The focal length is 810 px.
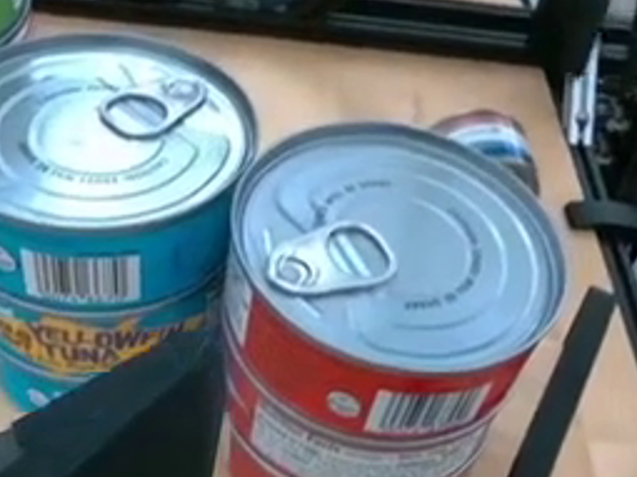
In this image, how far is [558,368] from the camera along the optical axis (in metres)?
0.259

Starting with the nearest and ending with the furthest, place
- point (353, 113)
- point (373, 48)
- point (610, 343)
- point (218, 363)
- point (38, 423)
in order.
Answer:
point (38, 423) → point (218, 363) → point (610, 343) → point (353, 113) → point (373, 48)

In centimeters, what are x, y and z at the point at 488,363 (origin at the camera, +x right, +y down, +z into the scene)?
(3.8, 2.8, 18.0)

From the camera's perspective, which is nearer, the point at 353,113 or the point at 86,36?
the point at 86,36

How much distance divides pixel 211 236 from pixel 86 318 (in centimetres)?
3.9

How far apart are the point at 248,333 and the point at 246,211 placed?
0.101ft

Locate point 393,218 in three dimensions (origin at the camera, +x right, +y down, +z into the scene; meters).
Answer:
(0.020, -0.005, 0.213)

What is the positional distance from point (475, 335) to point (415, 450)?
0.115ft

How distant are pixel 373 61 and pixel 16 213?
552 mm

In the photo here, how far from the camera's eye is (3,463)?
7.1cm

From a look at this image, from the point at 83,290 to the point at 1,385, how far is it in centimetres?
7.8

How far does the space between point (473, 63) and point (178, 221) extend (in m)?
0.577

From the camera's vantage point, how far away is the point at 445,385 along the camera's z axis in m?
0.181

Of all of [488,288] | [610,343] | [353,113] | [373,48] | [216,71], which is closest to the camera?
[488,288]

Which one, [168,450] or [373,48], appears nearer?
[168,450]

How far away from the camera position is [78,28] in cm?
69.7

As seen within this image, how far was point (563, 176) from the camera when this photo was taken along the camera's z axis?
0.634 metres

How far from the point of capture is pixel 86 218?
20.2 centimetres

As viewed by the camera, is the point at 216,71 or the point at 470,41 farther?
the point at 470,41

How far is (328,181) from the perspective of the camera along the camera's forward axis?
0.218 m

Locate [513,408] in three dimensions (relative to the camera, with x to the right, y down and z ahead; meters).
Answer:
(0.070, 0.061, 0.285)

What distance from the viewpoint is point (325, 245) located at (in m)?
0.203

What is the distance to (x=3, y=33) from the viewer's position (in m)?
0.246
